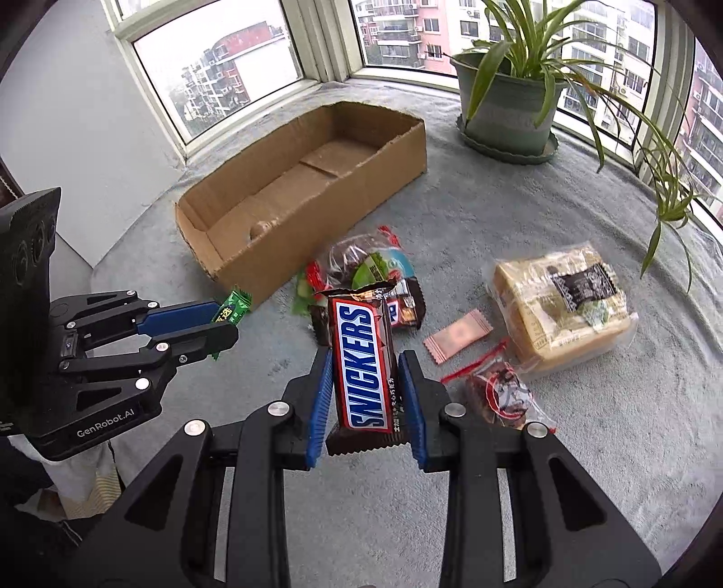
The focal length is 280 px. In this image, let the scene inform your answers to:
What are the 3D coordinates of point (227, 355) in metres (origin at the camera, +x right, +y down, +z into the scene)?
(-0.116, 0.060, 0.216)

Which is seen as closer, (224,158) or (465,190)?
(465,190)

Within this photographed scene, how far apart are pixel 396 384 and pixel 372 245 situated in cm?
12.9

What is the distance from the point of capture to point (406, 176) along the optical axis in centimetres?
27.4

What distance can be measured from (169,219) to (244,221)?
0.628 ft

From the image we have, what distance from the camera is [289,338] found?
0.706 ft

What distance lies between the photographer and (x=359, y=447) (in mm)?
95

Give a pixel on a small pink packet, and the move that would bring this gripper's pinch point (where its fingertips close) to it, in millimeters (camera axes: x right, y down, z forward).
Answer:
(457, 334), offset (66, -2, 61)

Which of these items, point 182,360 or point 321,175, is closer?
point 182,360

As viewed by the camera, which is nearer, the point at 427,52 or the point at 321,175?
the point at 321,175

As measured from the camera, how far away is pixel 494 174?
0.276 meters

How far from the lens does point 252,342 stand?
0.718 ft

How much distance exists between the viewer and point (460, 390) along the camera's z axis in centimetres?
17.0

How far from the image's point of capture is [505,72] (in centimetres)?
25.6

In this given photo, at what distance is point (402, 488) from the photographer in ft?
0.467

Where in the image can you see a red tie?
[497,393]

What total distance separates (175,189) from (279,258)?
386 millimetres

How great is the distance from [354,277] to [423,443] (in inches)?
6.08

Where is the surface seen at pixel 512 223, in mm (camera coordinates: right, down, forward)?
(143, -60, 235)
